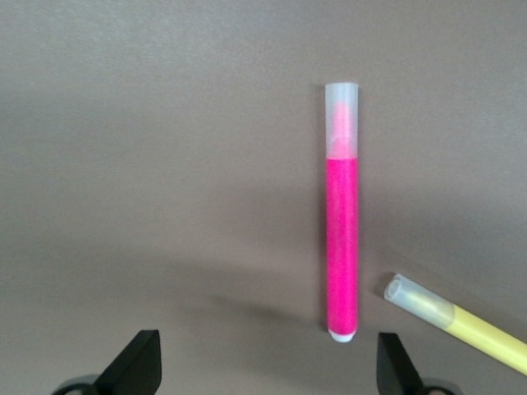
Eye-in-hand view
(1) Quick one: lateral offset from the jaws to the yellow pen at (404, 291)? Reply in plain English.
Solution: About 2.6 in to the right.
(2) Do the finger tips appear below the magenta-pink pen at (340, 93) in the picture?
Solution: Yes.
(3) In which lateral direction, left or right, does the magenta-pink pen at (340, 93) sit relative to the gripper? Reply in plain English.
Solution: Right.
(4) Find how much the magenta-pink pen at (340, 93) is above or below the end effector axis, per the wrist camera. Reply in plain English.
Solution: Looks like 4.2 in up.
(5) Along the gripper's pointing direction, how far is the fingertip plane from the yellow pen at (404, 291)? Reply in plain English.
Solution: Around 1.6 in to go.
